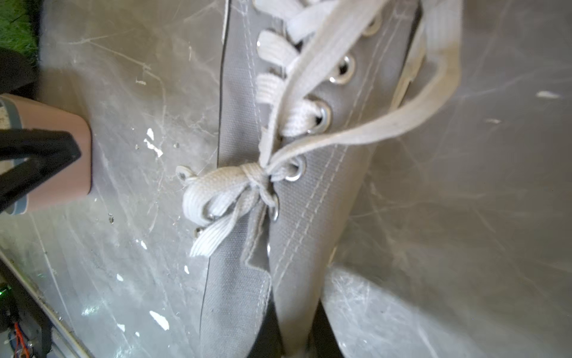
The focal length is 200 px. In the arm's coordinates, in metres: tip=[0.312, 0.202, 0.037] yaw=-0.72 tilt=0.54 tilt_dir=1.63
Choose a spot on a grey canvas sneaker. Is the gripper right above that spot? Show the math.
Grey canvas sneaker: pixel (324, 65)
Going straight down, the gripper lands at: (313, 263)
Offset right in the image ≈ 0.017 m
Offset up in the image ≈ 0.090 m
Image right, in the arm's axes = (cos(yaw), sin(yaw)) = (cos(-0.72), sin(-0.72)) = (0.752, -0.659)
Image up, in the arm's axes = (-sin(yaw), cos(yaw)) = (0.659, 0.752)
Move = offset right × image right + offset up × image up = 0.017 × (0.752, -0.659) + 0.090 × (0.659, 0.752) = (0.072, 0.056) m
Target = tip + move = (0.312, 0.202) + (0.072, 0.056) = (0.384, 0.258) m
Distance to move = √(0.072² + 0.056²) = 0.091 m
Lined up (within 0.02 m)? 0.091 ≥ 0.02, so no
